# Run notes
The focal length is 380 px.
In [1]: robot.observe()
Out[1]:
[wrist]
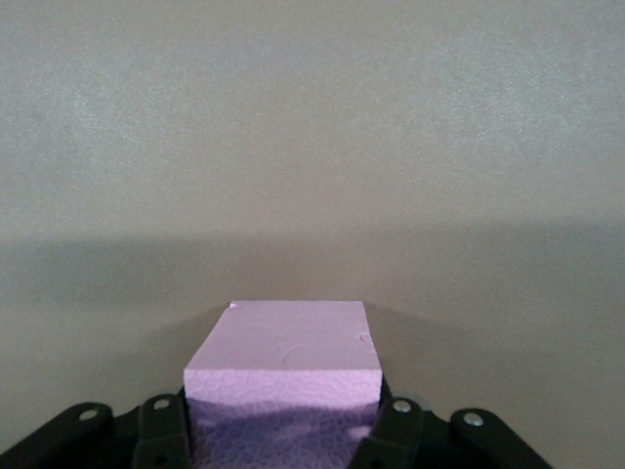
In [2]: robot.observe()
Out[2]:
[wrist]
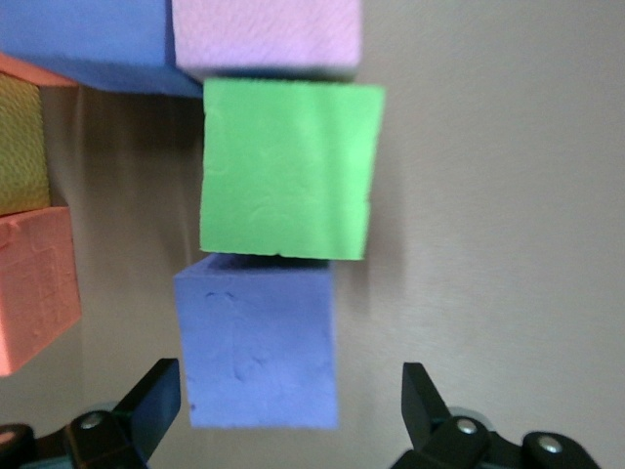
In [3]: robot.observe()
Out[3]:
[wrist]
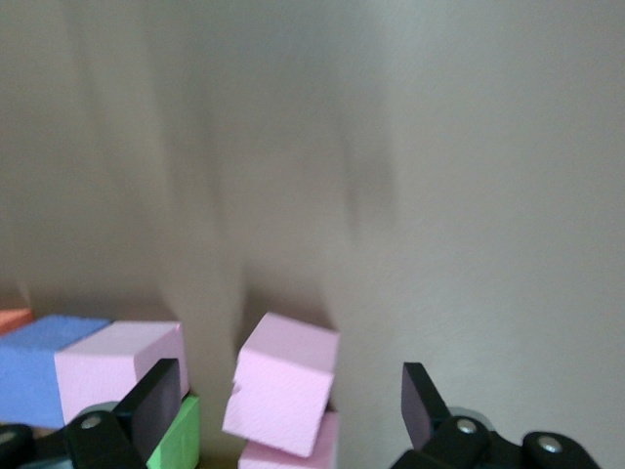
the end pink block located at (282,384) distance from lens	229 mm
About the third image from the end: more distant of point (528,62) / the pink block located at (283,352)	point (528,62)
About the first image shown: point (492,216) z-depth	163 mm
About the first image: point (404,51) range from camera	154 mm
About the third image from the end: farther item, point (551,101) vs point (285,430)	point (551,101)
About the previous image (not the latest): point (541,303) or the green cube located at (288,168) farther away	point (541,303)
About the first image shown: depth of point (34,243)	169 mm
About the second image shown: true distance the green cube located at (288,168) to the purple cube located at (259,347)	61 mm
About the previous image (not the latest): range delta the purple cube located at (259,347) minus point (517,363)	-71 mm
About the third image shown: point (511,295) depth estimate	265 mm
